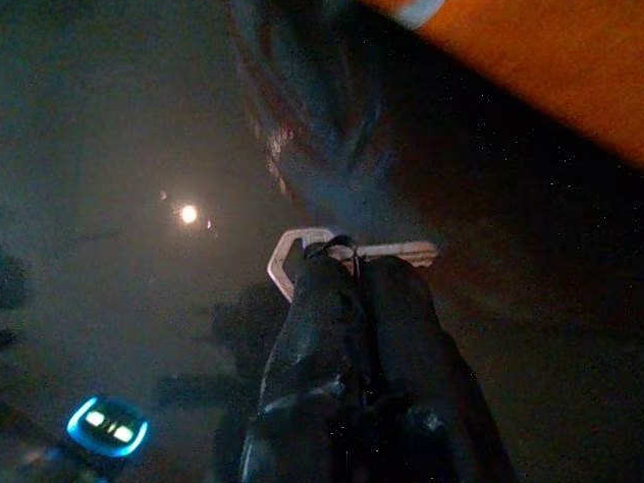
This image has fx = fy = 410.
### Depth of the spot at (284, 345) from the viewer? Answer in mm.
64

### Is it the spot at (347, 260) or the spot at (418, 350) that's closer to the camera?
spot at (418, 350)

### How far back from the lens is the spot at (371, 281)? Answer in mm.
80

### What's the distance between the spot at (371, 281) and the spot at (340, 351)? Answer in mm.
20

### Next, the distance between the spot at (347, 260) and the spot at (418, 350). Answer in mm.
29

